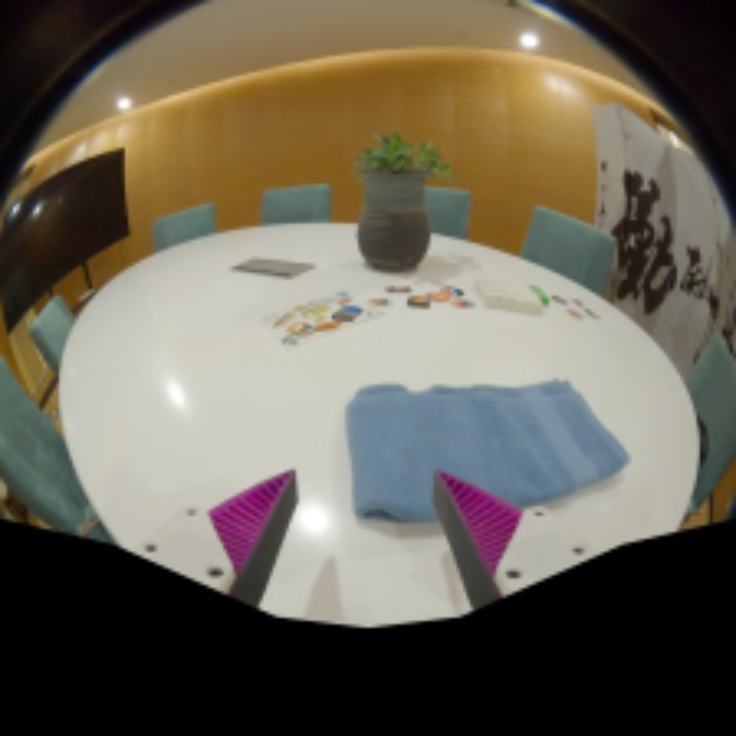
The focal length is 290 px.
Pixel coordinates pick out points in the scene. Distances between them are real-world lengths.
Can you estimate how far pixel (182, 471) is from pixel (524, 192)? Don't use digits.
two hundred eighty-six centimetres
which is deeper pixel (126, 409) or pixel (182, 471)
pixel (126, 409)
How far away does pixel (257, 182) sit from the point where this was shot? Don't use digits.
two hundred fifty-four centimetres
